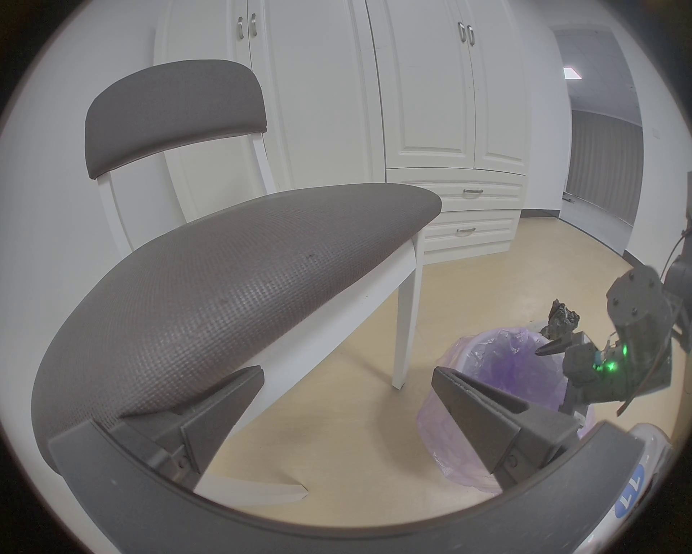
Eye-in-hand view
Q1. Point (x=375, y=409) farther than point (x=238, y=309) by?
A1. 31.5 centimeters behind.

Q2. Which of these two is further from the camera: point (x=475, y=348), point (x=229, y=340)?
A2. That would be point (x=475, y=348).

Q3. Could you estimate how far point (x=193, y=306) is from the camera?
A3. Its depth is about 6.7 centimeters.

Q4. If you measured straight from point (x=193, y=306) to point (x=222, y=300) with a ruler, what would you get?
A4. That's roughly 1.5 centimeters.

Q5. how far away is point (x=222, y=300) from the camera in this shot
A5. It's roughly 7.0 centimeters from the lens.

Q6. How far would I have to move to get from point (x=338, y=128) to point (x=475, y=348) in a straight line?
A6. Just about 68.5 centimeters.

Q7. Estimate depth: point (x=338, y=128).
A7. About 50.5 centimeters from the camera.

